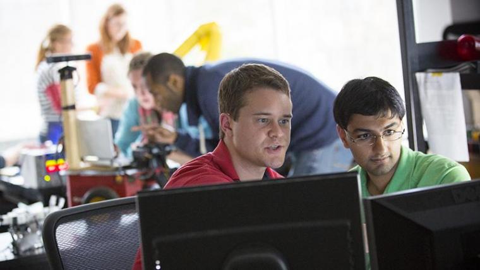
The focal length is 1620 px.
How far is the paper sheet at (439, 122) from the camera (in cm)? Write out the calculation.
Endpoints: (437, 73), (450, 158)
Real size ≈ 24.9 cm
Apparent size = √((450 − 437)² + (158 − 73)²) = 86 px
Depth = focal length × real size / apparent size = 1620 × 24.9 / 86 = 469.0 cm
